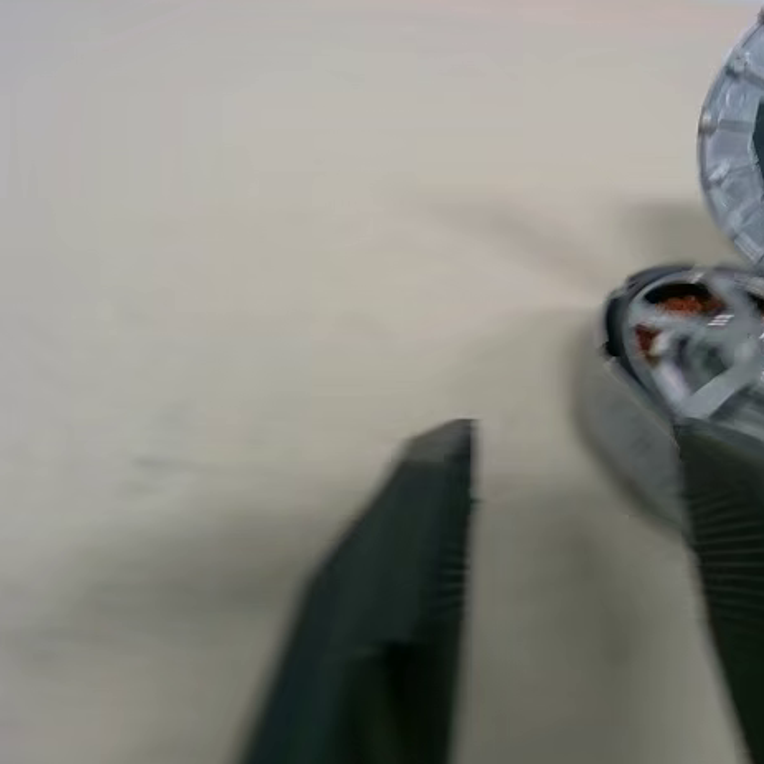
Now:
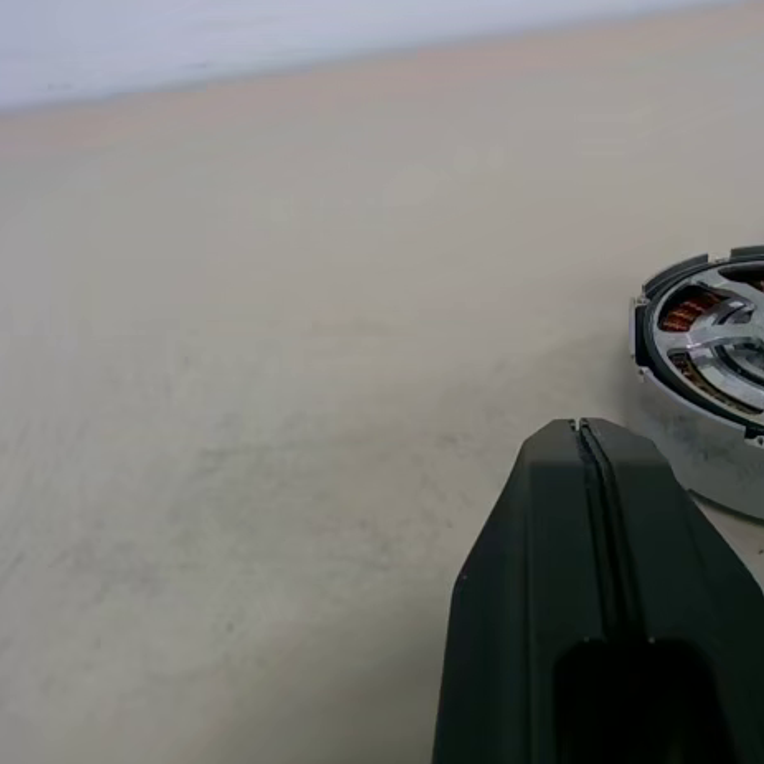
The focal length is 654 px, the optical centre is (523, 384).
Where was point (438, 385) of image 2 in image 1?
[418, 420]
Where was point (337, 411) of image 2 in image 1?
[292, 431]
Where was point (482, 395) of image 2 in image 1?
hidden
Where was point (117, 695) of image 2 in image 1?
out of view
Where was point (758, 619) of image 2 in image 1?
on the gripper
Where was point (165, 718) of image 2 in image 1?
out of view
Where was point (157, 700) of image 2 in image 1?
out of view
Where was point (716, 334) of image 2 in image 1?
moved
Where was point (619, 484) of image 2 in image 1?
on the gripper
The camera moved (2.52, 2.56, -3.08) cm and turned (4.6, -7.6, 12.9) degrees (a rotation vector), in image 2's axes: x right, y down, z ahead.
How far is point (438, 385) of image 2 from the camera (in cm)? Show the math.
In image 1: (418, 420)
Lens distortion: small
Corrected for the turn = (418, 420) rotated by (-4.6, 7.6, -12.9) degrees = (521, 485)
Parallax in y = 485 − 385 = 100 px
Pixels from centre = 485 − 384 = 101 px
Depth = (focal length × move down − pixels from centre × move ahead) ÷ parallax = (654 × 2.56 − 101 × (-3.08)) ÷ 100 = (1674.24 − (-311.08)) ÷ 100 = 1985.32 ÷ 100 = 19.9 cm
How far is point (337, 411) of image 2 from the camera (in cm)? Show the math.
In image 1: (292, 431)
Lens distortion: small
Corrected for the turn = (292, 431) rotated by (-4.6, 7.6, -12.9) degrees = (404, 521)
Parallax in y = 521 − 411 = 110 px
Pixels from centre = 521 − 384 = 137 px
Depth = (focal length × move down − pixels from centre × move ahead) ÷ parallax = (654 × 2.56 − 137 × (-3.08)) ÷ 110 = (1674.24 − (-421.96)) ÷ 110 = 2096.2 ÷ 110 = 19.1 cm
